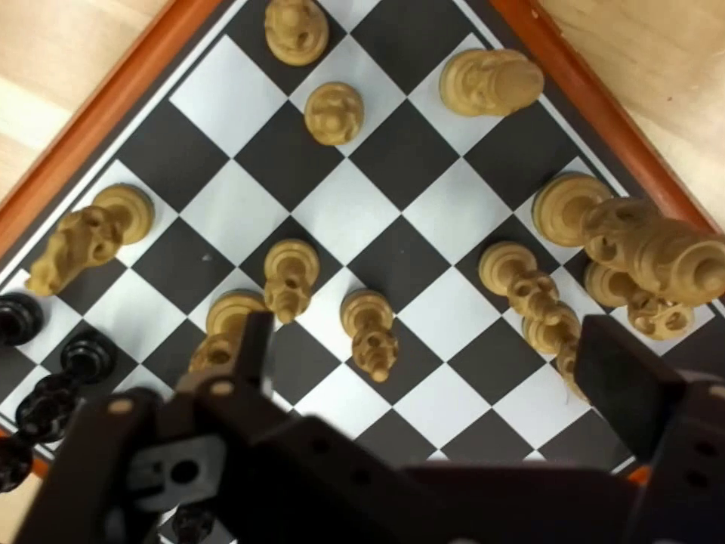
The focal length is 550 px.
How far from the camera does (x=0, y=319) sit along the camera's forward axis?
272 millimetres

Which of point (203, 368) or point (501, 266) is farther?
point (501, 266)

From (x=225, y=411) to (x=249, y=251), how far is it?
183mm

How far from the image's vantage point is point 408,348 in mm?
303

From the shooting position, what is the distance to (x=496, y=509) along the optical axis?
0.09 metres

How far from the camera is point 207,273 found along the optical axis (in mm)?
284

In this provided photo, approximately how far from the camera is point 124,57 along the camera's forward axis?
25.6cm

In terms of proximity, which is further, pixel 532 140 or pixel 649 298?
pixel 532 140

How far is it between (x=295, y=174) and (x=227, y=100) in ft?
0.15

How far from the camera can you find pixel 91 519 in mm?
77

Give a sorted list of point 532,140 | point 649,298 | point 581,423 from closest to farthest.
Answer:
point 649,298
point 532,140
point 581,423

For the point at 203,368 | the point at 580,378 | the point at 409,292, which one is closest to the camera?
the point at 580,378

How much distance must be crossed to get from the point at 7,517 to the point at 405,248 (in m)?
0.31

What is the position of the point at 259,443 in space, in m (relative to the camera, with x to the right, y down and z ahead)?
(-0.017, 0.028, 0.091)

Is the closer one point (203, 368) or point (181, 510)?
point (203, 368)

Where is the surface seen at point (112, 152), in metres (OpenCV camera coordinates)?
(-0.121, -0.058, 0.262)

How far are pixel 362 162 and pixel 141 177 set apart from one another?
0.357 feet

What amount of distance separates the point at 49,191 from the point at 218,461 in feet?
0.71

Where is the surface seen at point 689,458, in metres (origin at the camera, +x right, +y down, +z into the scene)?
(0.052, 0.030, 0.092)

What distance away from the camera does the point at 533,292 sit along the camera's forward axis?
0.790 feet

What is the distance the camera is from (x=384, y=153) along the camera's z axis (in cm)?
27.0

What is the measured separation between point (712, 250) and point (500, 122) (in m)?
0.12

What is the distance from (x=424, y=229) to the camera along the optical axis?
28.3 cm
